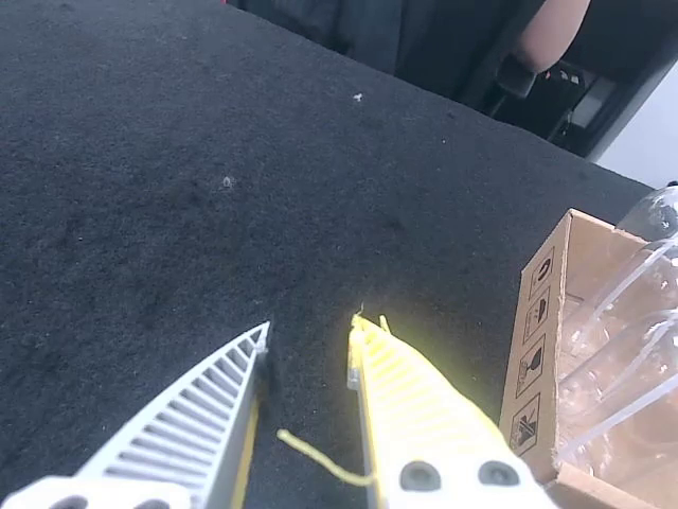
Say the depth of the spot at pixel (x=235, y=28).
45.8 centimeters.

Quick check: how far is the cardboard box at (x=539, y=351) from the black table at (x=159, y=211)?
21.1 centimeters.

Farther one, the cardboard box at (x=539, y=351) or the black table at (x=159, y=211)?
The black table.

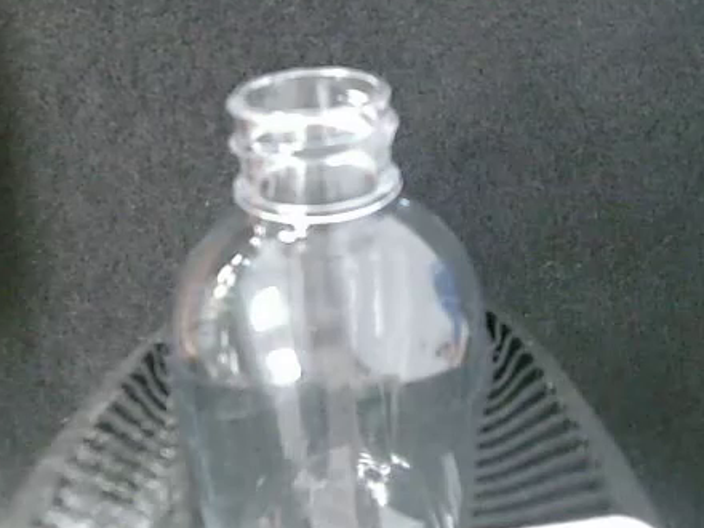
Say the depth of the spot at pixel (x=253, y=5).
19.9 centimeters.

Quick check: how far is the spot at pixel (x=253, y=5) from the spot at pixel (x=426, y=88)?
5.4 centimeters.

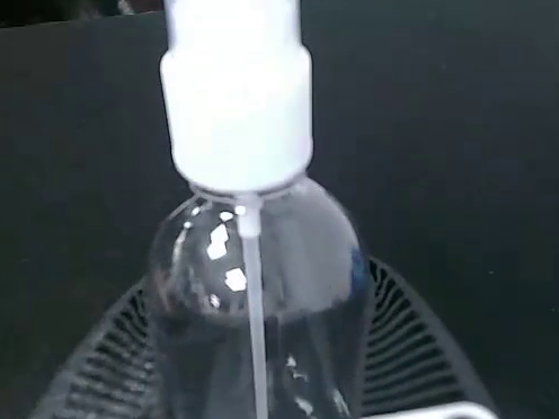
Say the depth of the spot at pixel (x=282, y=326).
9.8 centimeters.

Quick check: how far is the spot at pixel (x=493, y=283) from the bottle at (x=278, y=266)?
19.2 centimeters.

